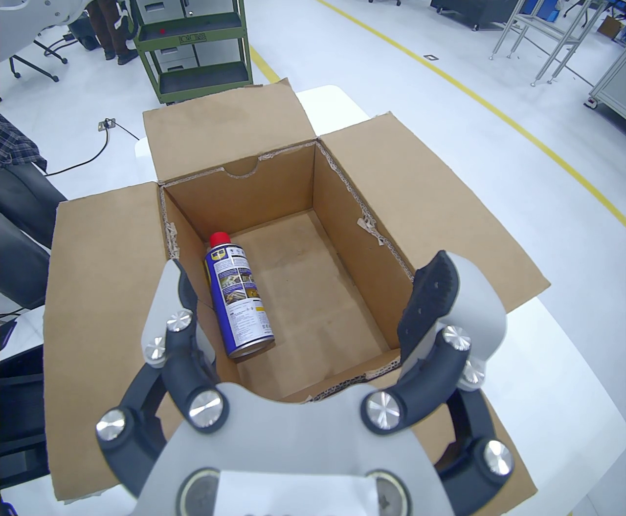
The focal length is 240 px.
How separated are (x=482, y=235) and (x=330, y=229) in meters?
0.226

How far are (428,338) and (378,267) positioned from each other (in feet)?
0.723

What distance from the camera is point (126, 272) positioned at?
0.235 metres

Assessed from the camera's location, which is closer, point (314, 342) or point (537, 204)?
point (314, 342)

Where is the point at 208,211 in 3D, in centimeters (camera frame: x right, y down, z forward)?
(-15.4, -6.1, 37.0)

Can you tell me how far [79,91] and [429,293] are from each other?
3.060m

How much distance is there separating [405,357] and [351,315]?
29.1cm

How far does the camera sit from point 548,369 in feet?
1.077

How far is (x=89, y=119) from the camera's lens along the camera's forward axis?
1.668m

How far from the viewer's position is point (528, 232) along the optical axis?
4.007ft

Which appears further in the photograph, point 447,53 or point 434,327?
point 447,53

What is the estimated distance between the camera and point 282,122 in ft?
1.124

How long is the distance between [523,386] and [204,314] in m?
0.473

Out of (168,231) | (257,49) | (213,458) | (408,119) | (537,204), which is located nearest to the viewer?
(213,458)

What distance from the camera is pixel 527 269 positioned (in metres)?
0.229

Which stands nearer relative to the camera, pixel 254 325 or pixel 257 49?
pixel 254 325

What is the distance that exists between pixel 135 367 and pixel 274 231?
0.972 ft

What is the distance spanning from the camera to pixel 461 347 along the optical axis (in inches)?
2.71

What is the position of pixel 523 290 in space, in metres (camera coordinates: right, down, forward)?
(0.220, 0.041, 0.220)

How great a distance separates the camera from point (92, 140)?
1.549 meters

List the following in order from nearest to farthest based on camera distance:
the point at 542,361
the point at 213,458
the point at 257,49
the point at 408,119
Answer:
1. the point at 213,458
2. the point at 542,361
3. the point at 408,119
4. the point at 257,49

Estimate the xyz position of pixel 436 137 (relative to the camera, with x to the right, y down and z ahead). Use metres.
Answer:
(0.941, -0.802, 1.610)

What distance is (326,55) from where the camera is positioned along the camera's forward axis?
2.188 m
